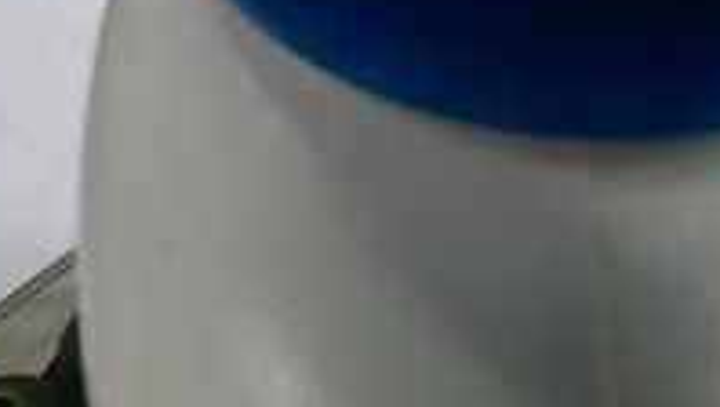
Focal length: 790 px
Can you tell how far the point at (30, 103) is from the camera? 315 mm.
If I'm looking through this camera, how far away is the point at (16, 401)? 75 mm.
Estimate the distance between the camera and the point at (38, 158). 299 mm.
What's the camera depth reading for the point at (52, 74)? 324 mm.
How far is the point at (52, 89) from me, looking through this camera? 319 mm.
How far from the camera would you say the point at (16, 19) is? 341 mm.
